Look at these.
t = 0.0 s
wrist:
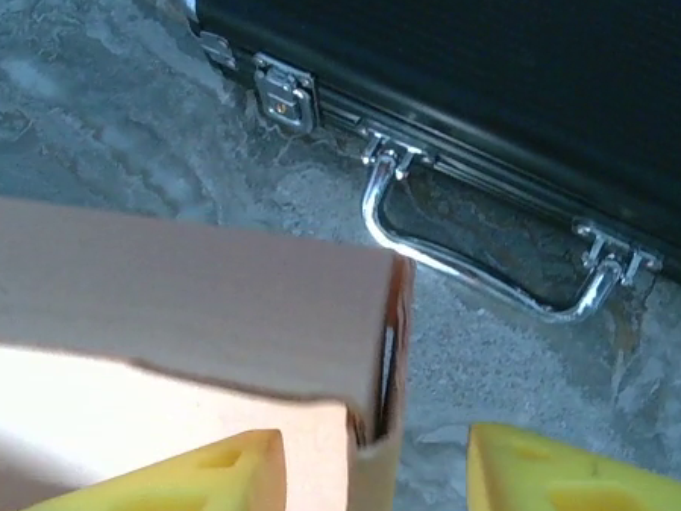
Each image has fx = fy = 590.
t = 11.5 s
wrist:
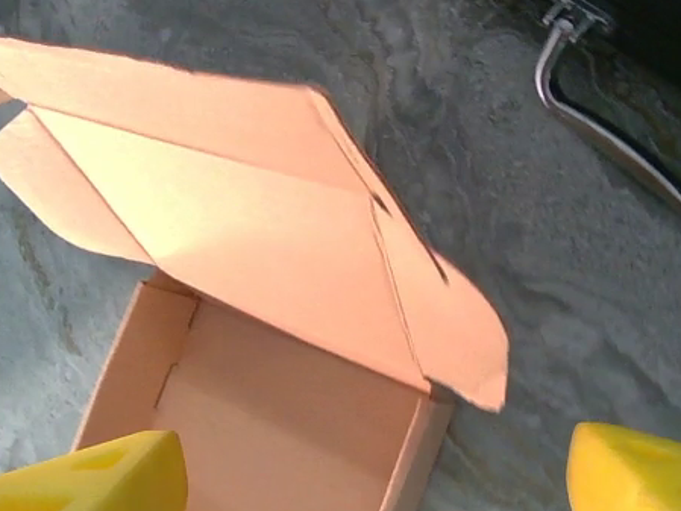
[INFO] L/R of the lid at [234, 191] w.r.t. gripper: left
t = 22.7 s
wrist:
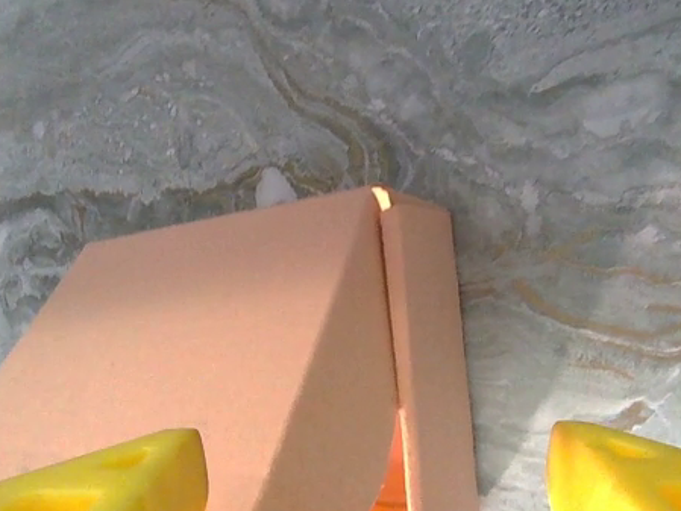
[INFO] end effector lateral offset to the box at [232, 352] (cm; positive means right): -4
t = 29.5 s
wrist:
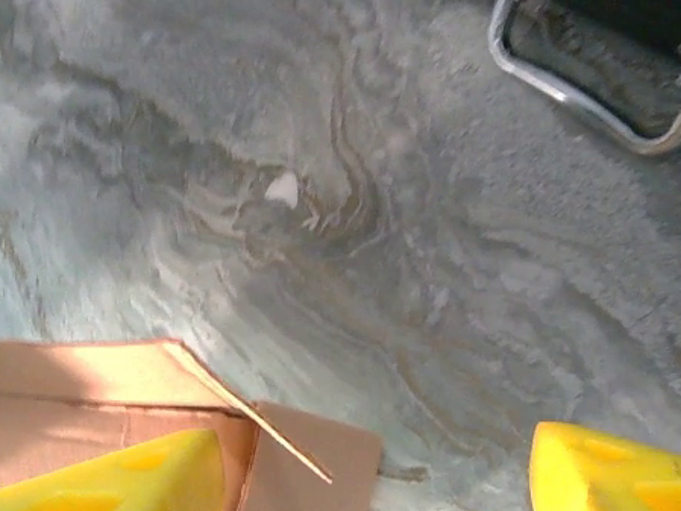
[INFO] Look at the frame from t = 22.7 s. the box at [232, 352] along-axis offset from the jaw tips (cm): 6
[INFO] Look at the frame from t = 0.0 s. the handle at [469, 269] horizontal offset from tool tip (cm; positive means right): 4
